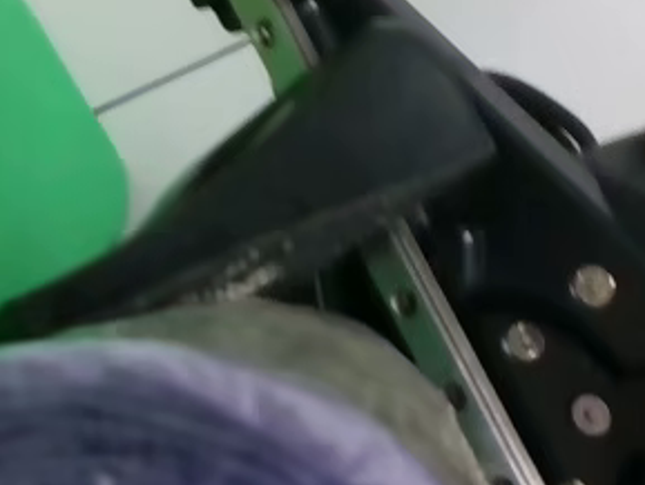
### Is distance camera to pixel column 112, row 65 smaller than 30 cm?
nope

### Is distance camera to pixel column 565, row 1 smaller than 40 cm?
nope

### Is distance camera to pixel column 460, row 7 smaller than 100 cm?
yep

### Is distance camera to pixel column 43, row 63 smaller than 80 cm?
yep

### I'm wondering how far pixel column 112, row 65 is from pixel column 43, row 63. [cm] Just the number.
4.0

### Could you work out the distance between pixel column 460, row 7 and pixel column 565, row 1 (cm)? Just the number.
4.3

